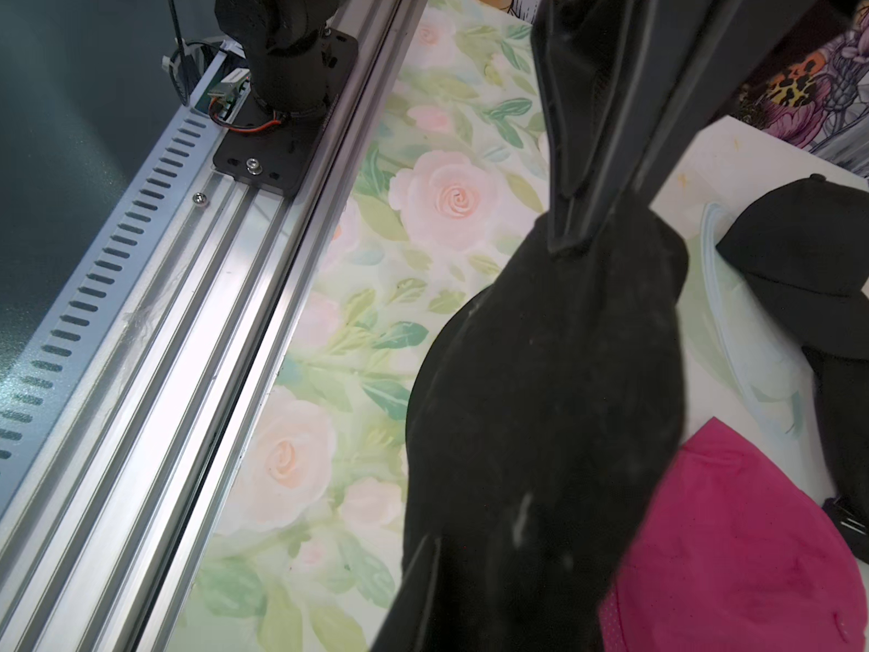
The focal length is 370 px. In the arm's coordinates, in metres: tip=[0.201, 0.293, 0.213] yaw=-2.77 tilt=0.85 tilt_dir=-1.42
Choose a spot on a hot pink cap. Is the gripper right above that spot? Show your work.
Hot pink cap: pixel (738, 573)
Going straight down, the gripper lands at: (411, 505)
Offset right in the picture ≈ 0.214 m
Offset up in the picture ≈ -0.036 m
Picture right, in the arm's axes = (cos(yaw), sin(yaw)) = (cos(-2.77), sin(-2.77)) = (-0.932, -0.363)
Picture up, in the arm's axes = (-sin(yaw), cos(yaw)) = (0.363, -0.932)
Move = offset right · picture right + offset up · picture up = 0.214 · (-0.932, -0.363) + (-0.036) · (0.363, -0.932) = (-0.213, -0.044) m
New position = tip + move = (0.201, 0.293) + (-0.213, -0.044) = (-0.012, 0.249) m
Length of the move = √((-0.213)² + (-0.044)²) = 0.217 m
Lined up (within 0.02 m)? 0.217 ≥ 0.02, so no
